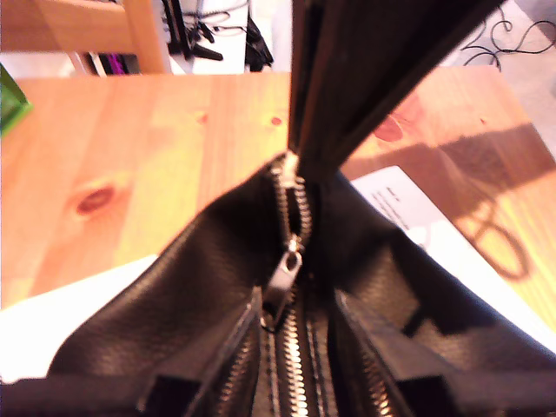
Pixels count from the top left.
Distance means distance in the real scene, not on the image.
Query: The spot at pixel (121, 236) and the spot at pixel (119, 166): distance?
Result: Around 69 mm, point to point.
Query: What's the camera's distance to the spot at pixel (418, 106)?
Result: About 348 mm from the camera.
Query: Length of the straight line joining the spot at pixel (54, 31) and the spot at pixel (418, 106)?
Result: I get 393 mm.
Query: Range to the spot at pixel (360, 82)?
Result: Depth: 105 mm.
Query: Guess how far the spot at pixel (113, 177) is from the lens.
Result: 302 mm.
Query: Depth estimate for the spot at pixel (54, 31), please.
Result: It's about 431 mm away.
